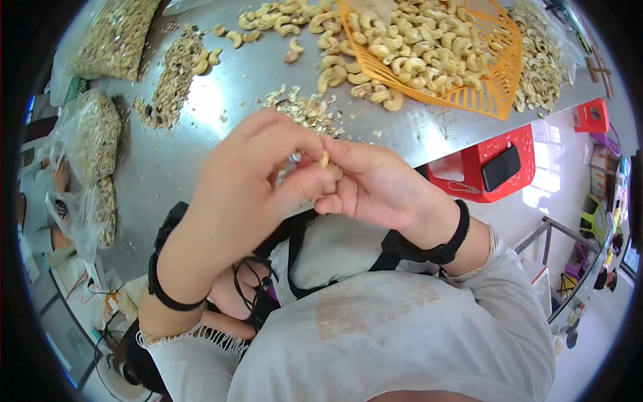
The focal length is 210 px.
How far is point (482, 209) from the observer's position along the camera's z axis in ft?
3.420

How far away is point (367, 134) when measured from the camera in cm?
21.5

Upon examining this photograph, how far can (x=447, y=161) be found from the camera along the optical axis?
95.0 centimetres

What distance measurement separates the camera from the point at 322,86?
0.640ft

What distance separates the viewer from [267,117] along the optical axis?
0.114 m

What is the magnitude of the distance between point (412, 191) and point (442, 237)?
0.223 feet

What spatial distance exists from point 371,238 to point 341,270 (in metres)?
0.059

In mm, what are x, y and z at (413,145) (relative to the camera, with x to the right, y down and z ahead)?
(94, -65, 218)

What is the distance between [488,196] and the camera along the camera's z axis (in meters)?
0.450

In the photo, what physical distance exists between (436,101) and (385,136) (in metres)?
0.074

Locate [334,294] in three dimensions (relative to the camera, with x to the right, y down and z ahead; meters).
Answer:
(0.004, 0.101, 0.210)

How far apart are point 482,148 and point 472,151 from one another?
3.0cm

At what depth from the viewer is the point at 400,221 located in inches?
6.98

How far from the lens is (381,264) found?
0.256 metres

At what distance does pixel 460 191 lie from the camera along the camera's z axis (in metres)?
0.550

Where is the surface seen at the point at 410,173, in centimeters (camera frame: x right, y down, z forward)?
(6.4, -2.3, 15.7)
